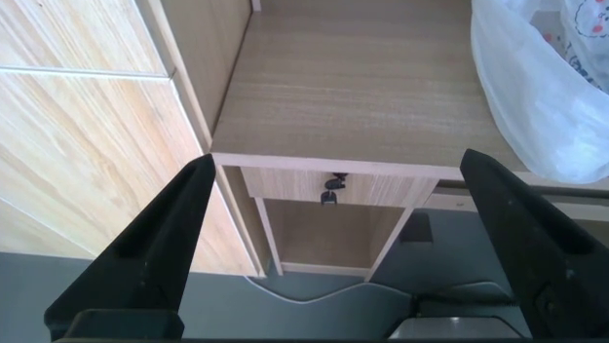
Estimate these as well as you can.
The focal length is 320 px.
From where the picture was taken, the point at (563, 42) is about 49 cm away.
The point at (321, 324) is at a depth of 92 cm.
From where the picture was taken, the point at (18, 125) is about 41 cm away.
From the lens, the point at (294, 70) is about 49 cm away.
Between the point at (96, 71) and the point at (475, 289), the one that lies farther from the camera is the point at (475, 289).
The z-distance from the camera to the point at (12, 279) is 101 cm.
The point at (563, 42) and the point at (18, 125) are 77 cm apart.
